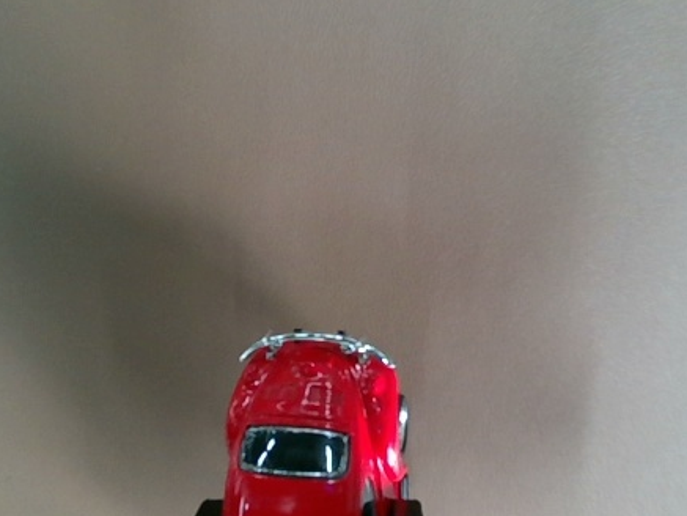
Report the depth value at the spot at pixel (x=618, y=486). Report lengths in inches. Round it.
around 7 inches

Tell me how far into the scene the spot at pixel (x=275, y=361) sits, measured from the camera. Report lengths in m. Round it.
around 0.14 metres

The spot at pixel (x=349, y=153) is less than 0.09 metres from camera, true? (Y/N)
N

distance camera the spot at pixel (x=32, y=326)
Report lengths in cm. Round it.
around 20 centimetres

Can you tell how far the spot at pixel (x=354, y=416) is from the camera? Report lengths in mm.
around 134 millimetres

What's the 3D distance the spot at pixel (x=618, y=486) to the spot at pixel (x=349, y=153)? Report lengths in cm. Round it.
around 12 centimetres

